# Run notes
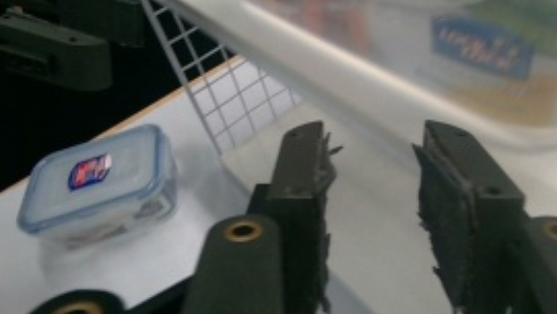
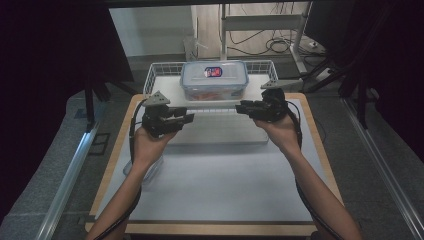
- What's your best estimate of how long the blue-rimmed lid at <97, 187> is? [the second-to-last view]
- 123 millimeters
